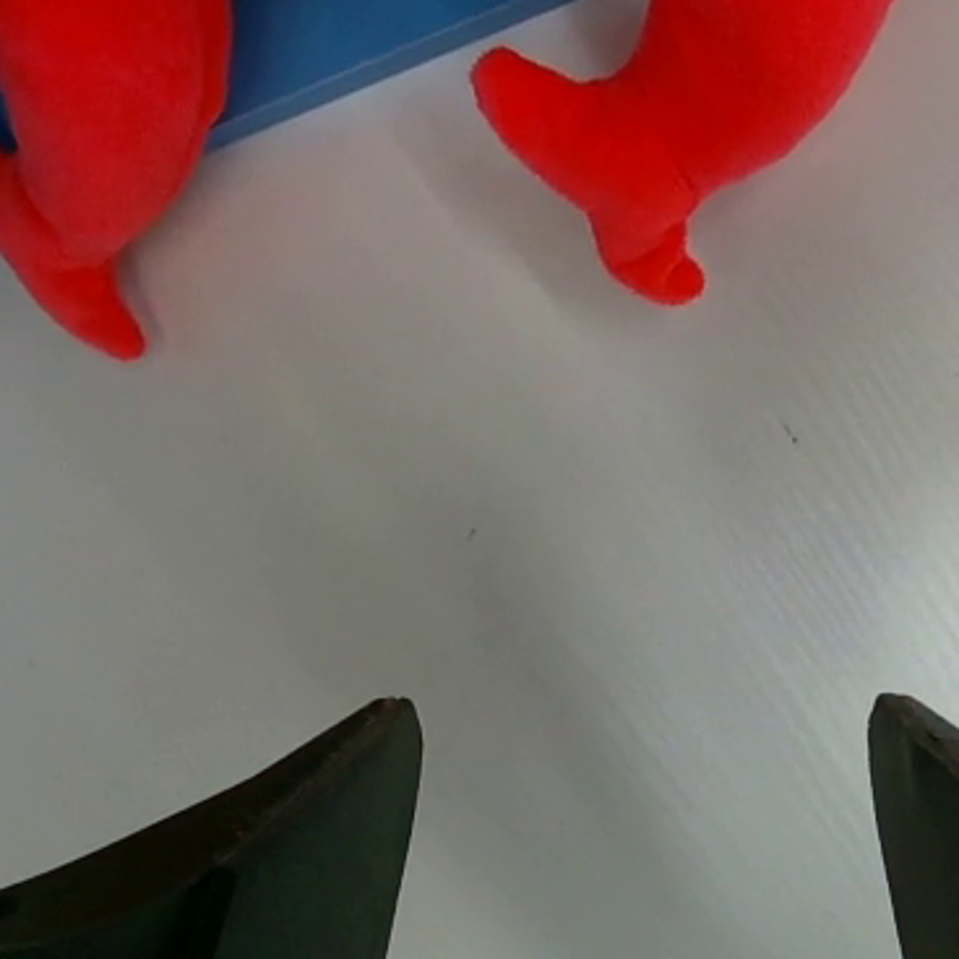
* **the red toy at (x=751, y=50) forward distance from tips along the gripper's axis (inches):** 5
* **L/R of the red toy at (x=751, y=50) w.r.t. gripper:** right
